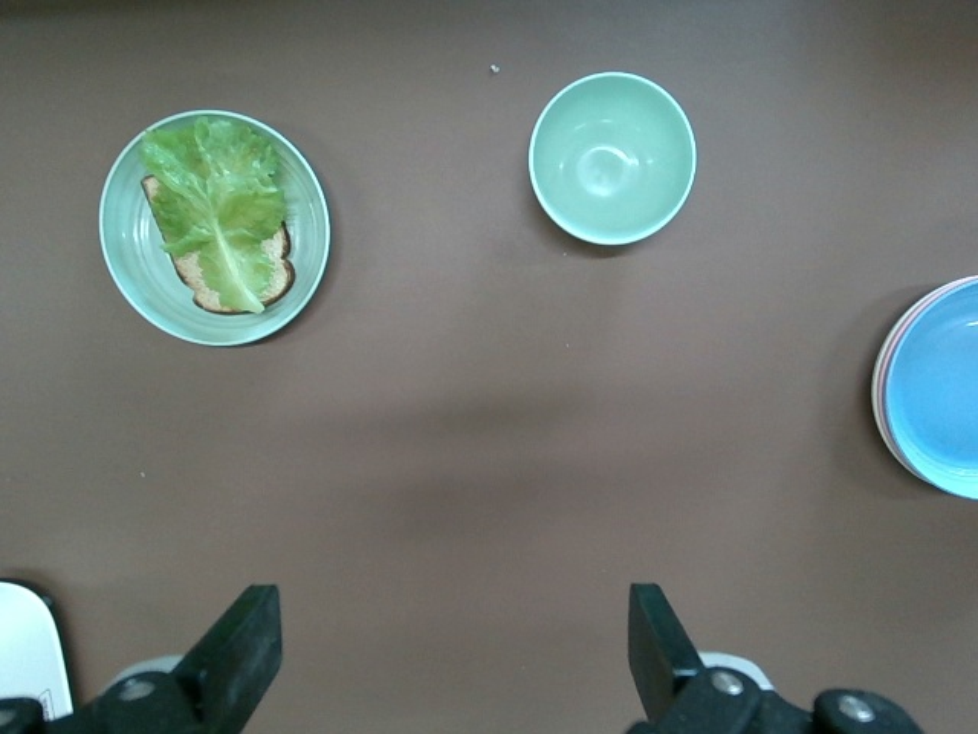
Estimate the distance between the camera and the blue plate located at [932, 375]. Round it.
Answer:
54 cm
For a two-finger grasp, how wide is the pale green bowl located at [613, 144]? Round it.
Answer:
13 cm
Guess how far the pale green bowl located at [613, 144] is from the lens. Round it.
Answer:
50 cm
